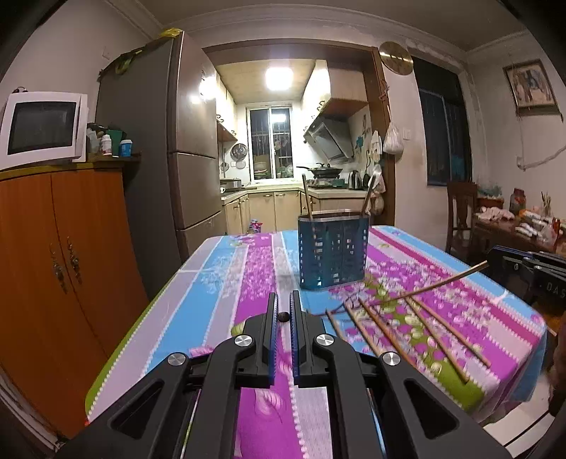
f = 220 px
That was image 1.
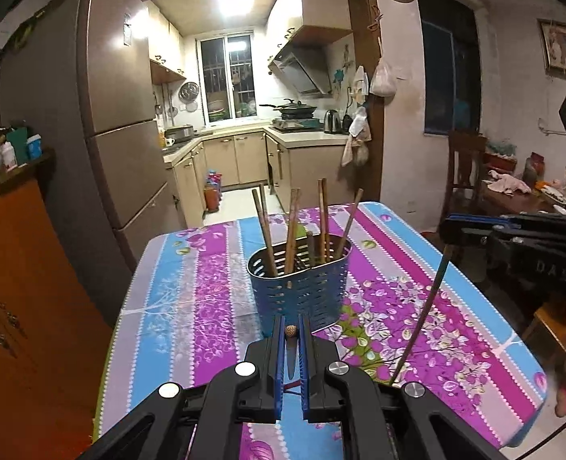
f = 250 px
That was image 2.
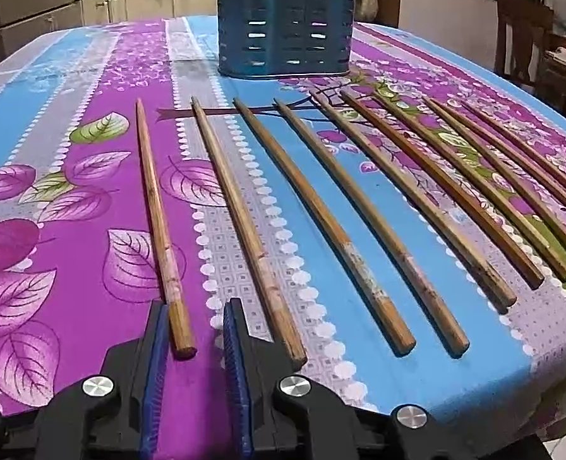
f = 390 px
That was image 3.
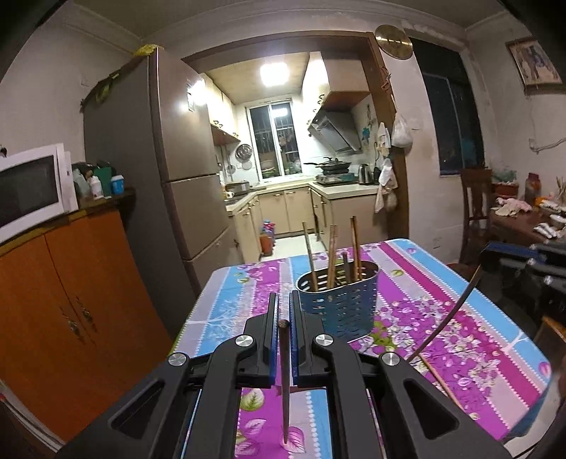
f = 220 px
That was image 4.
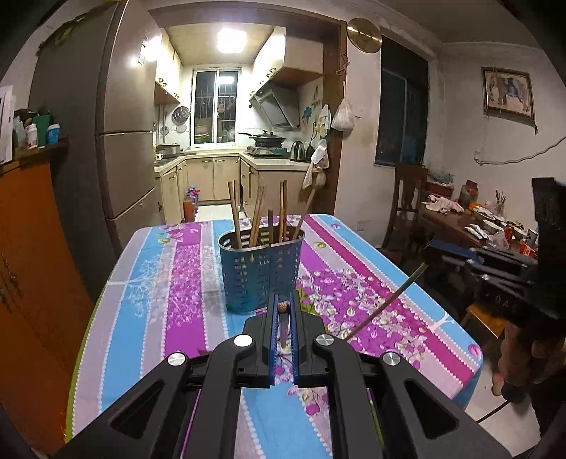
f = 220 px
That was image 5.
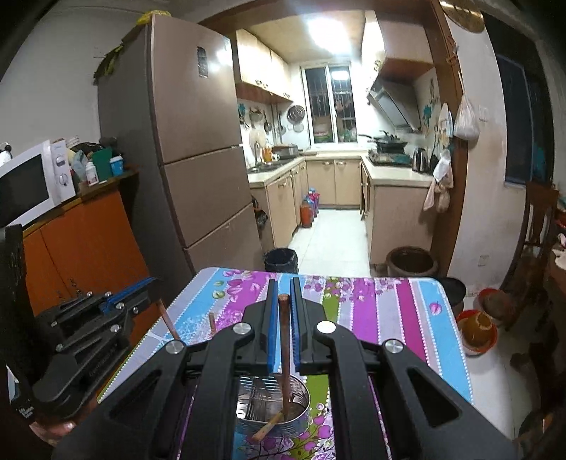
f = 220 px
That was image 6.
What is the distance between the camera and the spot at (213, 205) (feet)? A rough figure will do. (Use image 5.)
10 ft

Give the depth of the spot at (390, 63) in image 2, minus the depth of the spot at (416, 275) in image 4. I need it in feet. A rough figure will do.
2 ft

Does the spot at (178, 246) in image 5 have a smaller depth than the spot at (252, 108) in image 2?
yes

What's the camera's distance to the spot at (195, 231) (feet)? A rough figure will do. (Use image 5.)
2 ft

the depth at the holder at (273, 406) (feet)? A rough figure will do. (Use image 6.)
1 ft

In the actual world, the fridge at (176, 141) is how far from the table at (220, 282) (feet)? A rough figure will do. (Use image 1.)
2 ft

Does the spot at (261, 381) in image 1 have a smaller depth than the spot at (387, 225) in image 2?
yes

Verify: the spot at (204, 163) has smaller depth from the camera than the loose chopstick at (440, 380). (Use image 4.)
no

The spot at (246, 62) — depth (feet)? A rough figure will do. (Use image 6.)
5 ft

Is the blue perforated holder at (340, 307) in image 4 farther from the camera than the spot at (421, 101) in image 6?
no

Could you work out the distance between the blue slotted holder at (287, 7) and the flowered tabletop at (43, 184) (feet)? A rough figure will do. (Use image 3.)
1 ft

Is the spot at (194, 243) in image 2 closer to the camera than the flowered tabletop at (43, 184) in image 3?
no

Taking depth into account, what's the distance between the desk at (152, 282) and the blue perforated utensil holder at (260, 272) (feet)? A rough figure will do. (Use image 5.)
1 ft

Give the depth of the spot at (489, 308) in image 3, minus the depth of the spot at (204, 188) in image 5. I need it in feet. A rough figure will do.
-10 ft

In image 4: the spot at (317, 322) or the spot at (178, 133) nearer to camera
the spot at (317, 322)

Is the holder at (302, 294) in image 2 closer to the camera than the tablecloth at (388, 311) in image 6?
yes

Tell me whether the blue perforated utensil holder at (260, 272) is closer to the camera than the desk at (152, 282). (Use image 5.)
yes

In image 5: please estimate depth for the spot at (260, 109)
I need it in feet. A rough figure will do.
10 ft

